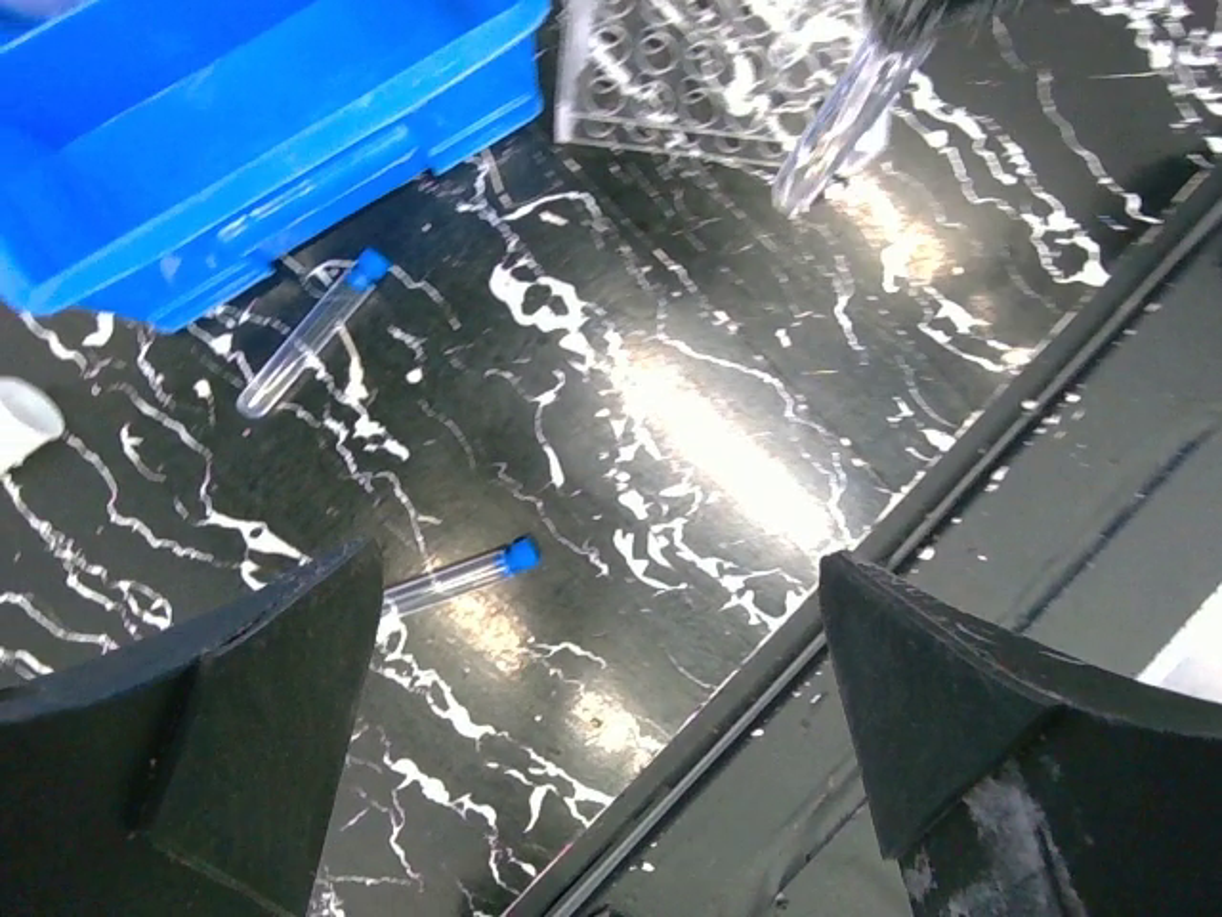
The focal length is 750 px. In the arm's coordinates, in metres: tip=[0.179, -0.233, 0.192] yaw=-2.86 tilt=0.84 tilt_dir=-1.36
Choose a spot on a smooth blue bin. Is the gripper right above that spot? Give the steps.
Smooth blue bin: pixel (188, 138)
Spot straight below the gripper: (576, 496)
Gap right in the picture ≈ -0.163 m
Gap up in the picture ≈ 0.149 m
Picture right, in the arm's axes = (cos(yaw), sin(yaw)) = (cos(-2.86), sin(-2.86)) = (-0.961, -0.278)
Picture up, in the arm's axes = (-sin(yaw), cos(yaw)) = (0.278, -0.961)
Move = gap right × picture right + gap up × picture up = -0.163 × (-0.961, -0.278) + 0.149 × (0.278, -0.961) = (0.198, -0.098) m
New position = tip + move = (0.179, -0.233) + (0.198, -0.098) = (0.377, -0.331) m
Distance to move = √(0.198² + (-0.098)²) = 0.221 m
Lined up (within 0.02 m)? 0.221 ≥ 0.02, so no
